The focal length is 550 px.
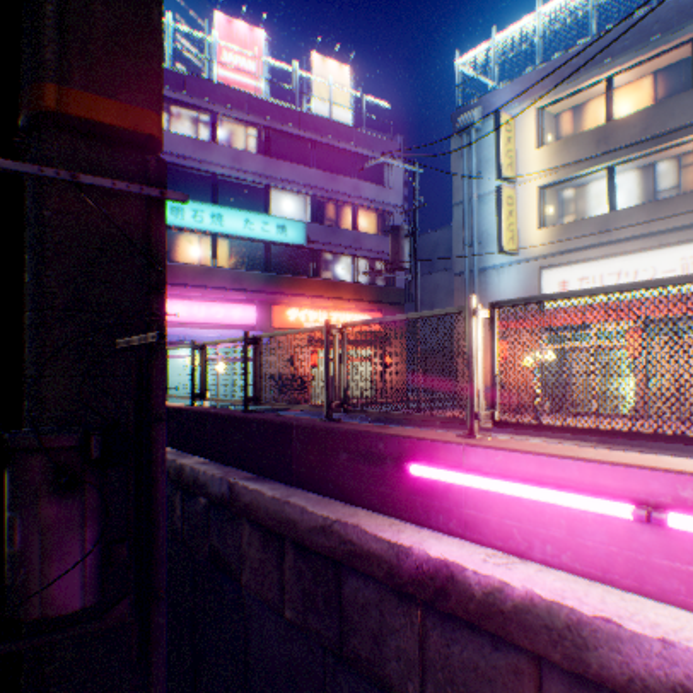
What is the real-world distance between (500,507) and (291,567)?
3.05 m

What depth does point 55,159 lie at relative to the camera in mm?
7042

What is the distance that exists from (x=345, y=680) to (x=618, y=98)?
19.7 m

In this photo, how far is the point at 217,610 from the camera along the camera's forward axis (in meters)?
8.23

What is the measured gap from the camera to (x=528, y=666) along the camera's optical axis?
3.54 meters

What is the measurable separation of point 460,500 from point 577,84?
18.6 meters

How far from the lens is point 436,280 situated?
3875 cm

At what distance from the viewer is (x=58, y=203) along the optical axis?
703cm

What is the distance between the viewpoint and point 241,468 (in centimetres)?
840

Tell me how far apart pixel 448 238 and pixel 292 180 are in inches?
509

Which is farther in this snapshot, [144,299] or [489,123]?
[489,123]

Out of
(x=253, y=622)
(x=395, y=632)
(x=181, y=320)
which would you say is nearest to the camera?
(x=395, y=632)

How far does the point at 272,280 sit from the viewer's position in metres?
28.7

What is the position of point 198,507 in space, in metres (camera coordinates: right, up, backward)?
(-2.26, -2.53, -8.84)

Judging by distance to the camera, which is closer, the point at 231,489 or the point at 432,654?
the point at 432,654

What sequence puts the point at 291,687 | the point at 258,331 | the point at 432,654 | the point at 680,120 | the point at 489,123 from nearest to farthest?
the point at 432,654, the point at 291,687, the point at 680,120, the point at 489,123, the point at 258,331

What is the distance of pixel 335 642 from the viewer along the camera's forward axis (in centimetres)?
552

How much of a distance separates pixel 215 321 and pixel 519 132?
1606cm

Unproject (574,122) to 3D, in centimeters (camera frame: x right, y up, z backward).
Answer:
(847, 831, -1947)

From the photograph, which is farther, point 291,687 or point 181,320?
point 181,320

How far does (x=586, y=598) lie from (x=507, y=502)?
107cm

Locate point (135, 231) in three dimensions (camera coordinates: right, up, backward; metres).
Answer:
(-2.70, 1.50, -7.49)

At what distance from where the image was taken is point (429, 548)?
13.8ft
